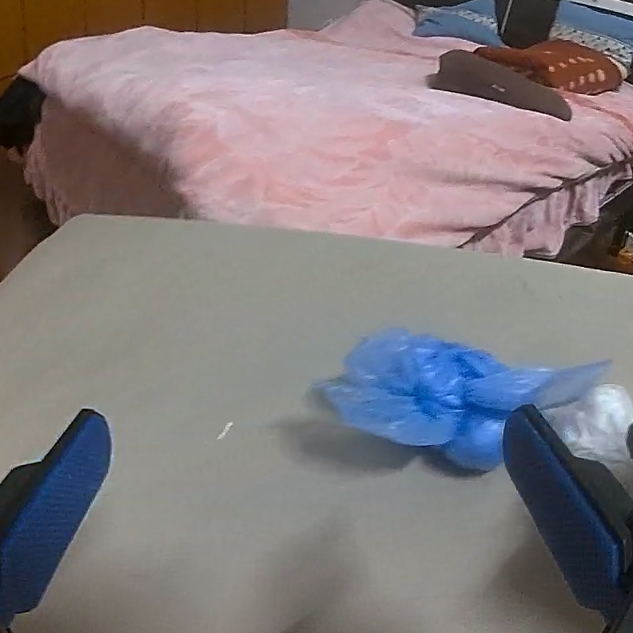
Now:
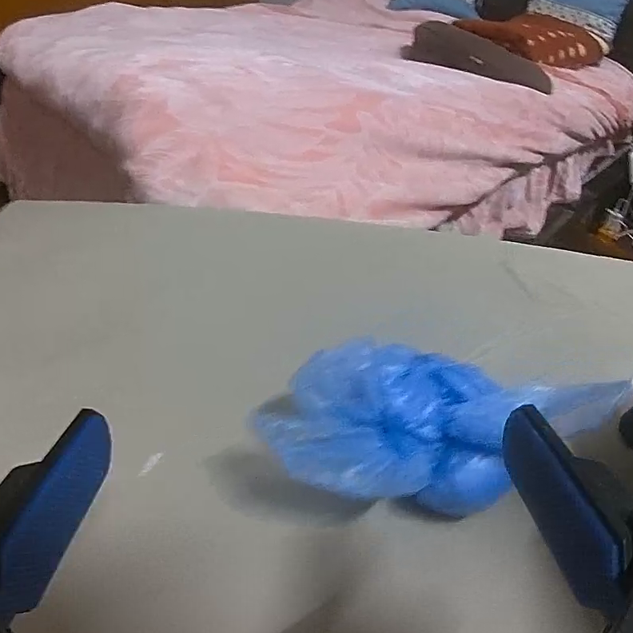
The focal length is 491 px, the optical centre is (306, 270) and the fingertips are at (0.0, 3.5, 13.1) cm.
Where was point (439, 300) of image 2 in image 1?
[462, 306]
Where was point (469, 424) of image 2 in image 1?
[484, 394]
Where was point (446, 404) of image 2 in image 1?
[466, 379]
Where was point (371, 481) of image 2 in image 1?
[408, 433]
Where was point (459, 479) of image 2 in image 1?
[477, 436]
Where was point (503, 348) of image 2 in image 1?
[515, 344]
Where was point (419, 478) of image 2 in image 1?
[445, 433]
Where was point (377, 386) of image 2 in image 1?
[412, 364]
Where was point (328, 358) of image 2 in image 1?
[372, 343]
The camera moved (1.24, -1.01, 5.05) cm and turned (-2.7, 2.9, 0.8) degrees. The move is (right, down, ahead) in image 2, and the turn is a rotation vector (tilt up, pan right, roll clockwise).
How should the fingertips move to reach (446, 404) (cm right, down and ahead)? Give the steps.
Same point in image 1: (466, 379)
Lens distortion: small
Corrected for the turn = (466, 379) rotated by (2.7, -2.9, -0.8) degrees = (439, 352)
Shift in y = 352 - 404 = -52 px
Pixels from centre = 352 - 270 = 82 px
Depth = (focal length * move down - pixels from centre * move ahead) / shift = (491 * (-1.01) - 82 * 5.05) / (-52) = (-495.91 - 414.1) / (-52) = -910.01 / (-52) = 17.5 cm
Right of the camera ~ 5.3 cm
Down from the camera ~ 5.1 cm
Offset = (right, down, depth) - fingertips = (5.3, 5.1, 17.5) - (0.0, 3.5, 13.1) = (5.3, 1.6, 4.4) cm
Between the fingers? no
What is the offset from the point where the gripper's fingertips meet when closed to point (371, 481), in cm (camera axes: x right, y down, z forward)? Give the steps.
Same point in image 1: (408, 433)
Lens distortion: significant, but it mostly cancels in the depth
Corrected for the turn = (408, 433) rotated by (2.7, -2.9, -0.8) degrees = (383, 405)
Shift in y = 405 - 481 = -76 px
Pixels from centre = 405 - 270 = 135 px
Depth = (focal length * move down - pixels from centre * move ahead) / shift = (491 * (-1.01) - 135 * 5.05) / (-76) = (-495.91 - 681.75) / (-76) = -1177.66 / (-76) = 15.5 cm
Right of the camera ~ 2.2 cm
Down from the camera ~ 7.2 cm
Offset = (right, down, depth) - fingertips = (2.2, 7.2, 15.5) - (0.0, 3.5, 13.1) = (2.2, 3.7, 2.4) cm
Between the fingers? no
